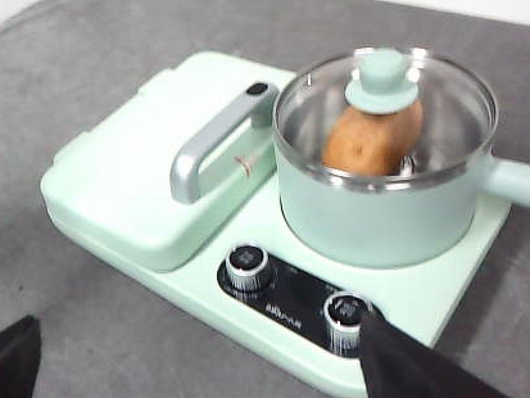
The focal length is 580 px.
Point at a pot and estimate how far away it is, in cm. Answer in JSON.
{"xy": [392, 221], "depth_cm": 39.7}
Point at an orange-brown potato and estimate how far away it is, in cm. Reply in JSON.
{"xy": [366, 144], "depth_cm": 42.2}
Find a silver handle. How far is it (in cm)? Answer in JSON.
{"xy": [256, 100], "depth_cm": 49.0}
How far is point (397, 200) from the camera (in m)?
0.38
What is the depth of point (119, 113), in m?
0.58
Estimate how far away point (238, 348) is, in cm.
46.8
